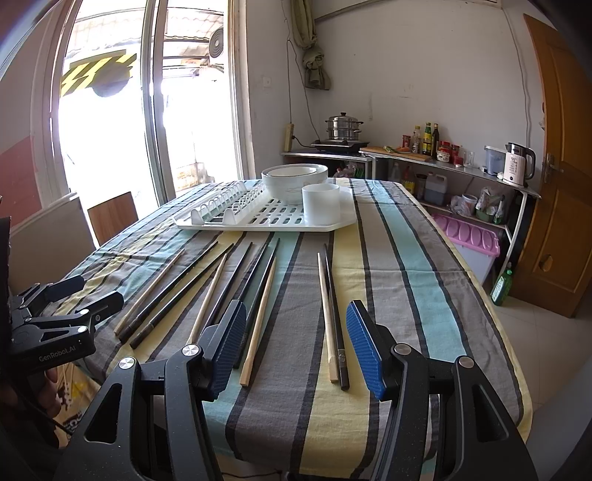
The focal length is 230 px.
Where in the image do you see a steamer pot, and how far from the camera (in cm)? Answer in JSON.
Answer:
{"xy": [342, 124], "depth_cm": 145.2}

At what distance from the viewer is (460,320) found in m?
0.195

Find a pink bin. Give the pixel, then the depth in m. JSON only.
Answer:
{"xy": [468, 236], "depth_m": 1.107}

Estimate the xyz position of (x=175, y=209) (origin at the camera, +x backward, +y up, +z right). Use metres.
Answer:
(-0.578, 0.110, -0.335)

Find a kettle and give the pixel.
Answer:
(518,168)

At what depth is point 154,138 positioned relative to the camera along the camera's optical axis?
1054mm

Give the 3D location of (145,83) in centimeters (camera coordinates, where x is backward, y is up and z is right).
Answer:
(-85.5, 97.3, -87.6)

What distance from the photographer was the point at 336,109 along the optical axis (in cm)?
170.6

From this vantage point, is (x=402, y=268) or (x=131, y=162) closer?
(x=402, y=268)

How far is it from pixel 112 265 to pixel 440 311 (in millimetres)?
527

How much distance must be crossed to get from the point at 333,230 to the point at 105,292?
40.5cm

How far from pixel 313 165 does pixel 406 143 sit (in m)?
1.327

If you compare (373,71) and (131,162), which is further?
(373,71)

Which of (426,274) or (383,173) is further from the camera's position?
(383,173)

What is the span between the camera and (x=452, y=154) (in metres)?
1.209

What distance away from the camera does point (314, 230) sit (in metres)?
0.372

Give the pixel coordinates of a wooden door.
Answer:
[558, 166]

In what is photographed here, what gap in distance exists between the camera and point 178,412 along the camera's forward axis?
0.045 meters

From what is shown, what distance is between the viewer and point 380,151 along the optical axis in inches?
49.30

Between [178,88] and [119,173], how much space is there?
7.675 ft

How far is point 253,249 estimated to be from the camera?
0.358 metres

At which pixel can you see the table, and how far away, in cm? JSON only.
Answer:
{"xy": [407, 281], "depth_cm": 26.8}
